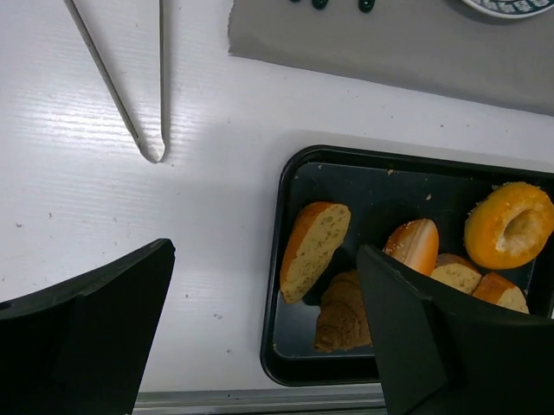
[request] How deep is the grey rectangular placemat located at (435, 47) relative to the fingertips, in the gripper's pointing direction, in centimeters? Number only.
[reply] 24
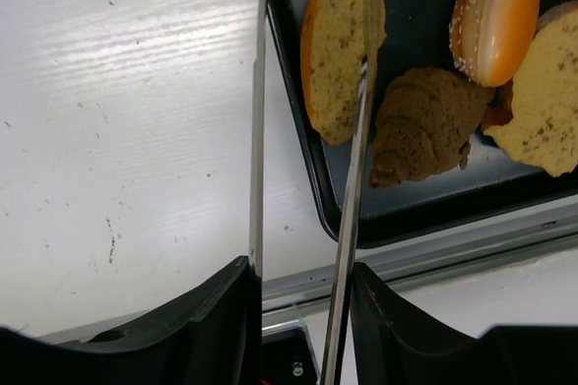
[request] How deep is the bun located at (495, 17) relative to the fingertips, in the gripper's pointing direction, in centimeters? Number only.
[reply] 15
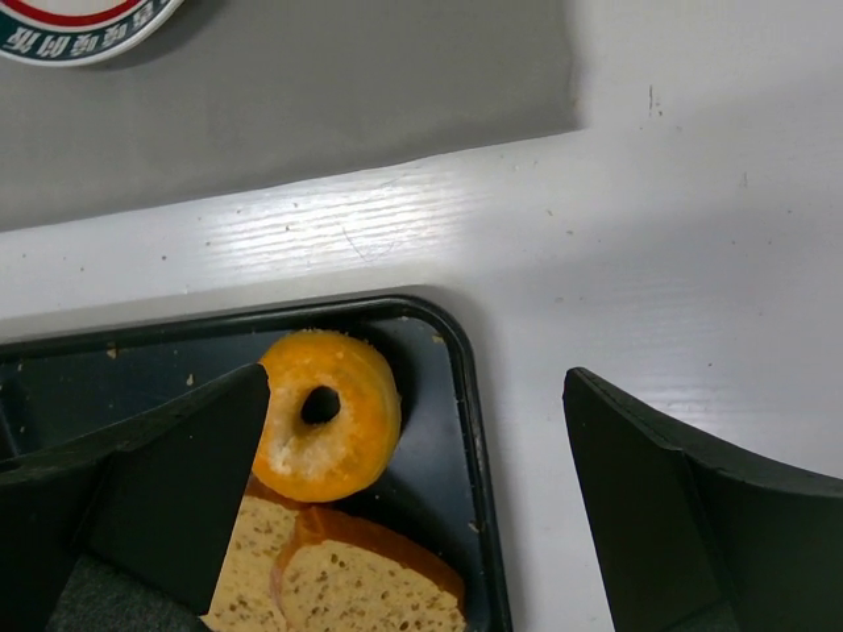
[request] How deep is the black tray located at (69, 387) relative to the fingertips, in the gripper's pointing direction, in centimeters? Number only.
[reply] 9
